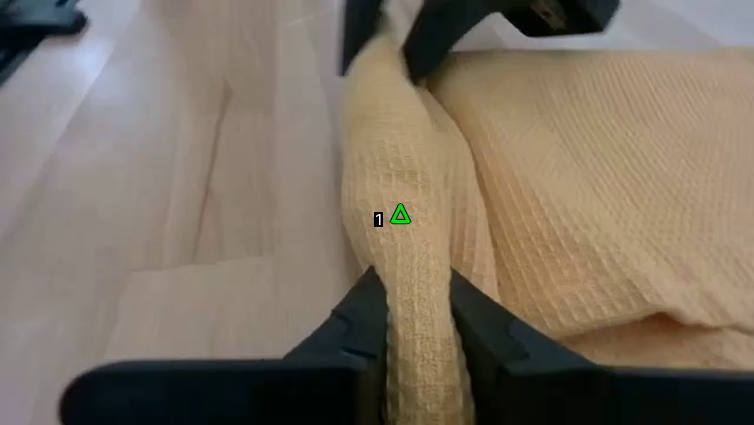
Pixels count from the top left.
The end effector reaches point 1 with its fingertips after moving 0.5 cm left, 2.2 cm up and 0.4 cm back.
